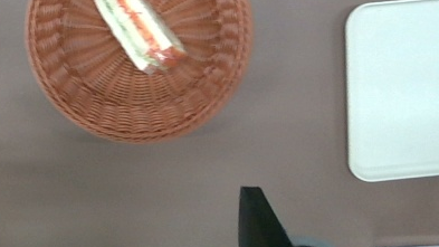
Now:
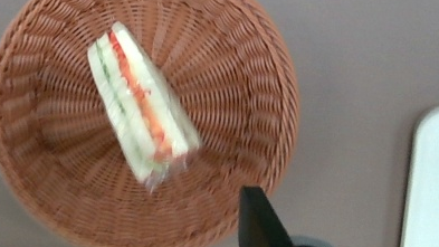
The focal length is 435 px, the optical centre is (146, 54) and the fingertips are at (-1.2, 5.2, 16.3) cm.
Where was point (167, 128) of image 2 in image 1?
[155, 33]
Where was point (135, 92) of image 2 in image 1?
[131, 14]
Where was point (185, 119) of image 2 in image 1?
[170, 32]
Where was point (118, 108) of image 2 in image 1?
[120, 28]
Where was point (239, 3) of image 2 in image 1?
out of view
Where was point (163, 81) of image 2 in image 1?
[151, 7]
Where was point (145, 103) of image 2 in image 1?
[138, 20]
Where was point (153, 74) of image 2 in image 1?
[142, 2]
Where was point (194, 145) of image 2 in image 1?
[177, 45]
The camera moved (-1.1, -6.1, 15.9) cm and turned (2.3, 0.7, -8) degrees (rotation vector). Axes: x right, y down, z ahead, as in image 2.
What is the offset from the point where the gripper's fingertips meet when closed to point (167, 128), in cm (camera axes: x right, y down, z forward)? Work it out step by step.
Same point in image 1: (155, 33)
Lens distortion: small
Without the rotation = (155, 33) rotated by (-2.3, -0.7, 8) degrees = (151, 52)
Disparity in y = 52 - 128 = -76 px
Pixels from centre = 52 - 54 = -2 px
Depth = (focal length × move down - pixels from centre × move ahead) / disparity = (435 × (-6.1) - (-2) × 15.9) / (-76) = (-2653.5 - (-31.8)) / (-76) = -2621.7 / (-76) = 34.5 cm
Right of the camera = (x - centre x) × depth / focal length = (167 - 146) × 34.5 / 435 = 1.7 cm
Down from the camera = (y - centre y) × depth / focal length = (128 - 54) × 34.5 / 435 = 5.9 cm
Offset = (right, down, depth) - fingertips = (1.7, 5.9, 34.5) - (-1.2, 5.2, 16.3) = (2.9, 0.7, 18.2) cm
Would closing now pinch that exact spot? no
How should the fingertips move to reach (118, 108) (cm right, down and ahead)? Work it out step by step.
Same point in image 1: (120, 28)
Lens distortion: small
Without the rotation = (120, 28) rotated by (-2.3, -0.7, 8) degrees = (117, 42)
Disparity in y = 42 - 108 = -66 px
Pixels from centre = 42 - 54 = -12 px
Depth = (focal length × move down - pixels from centre × move ahead) / disparity = (435 × (-6.1) - (-12) × 15.9) / (-66) = (-2653.5 - (-190.8)) / (-66) = -2462.7 / (-66) = 37.3 cm
Right of the camera = (x - centre x) × depth / focal length = (118 - 146) × 37.3 / 435 = -2.4 cm
Down from the camera = (y - centre y) × depth / focal length = (108 - 54) × 37.3 / 435 = 4.6 cm
Offset = (right, down, depth) - fingertips = (-2.4, 4.6, 37.3) - (-1.2, 5.2, 16.3) = (-1.2, -0.6, 21.0) cm
Would closing now pinch that exact spot? no
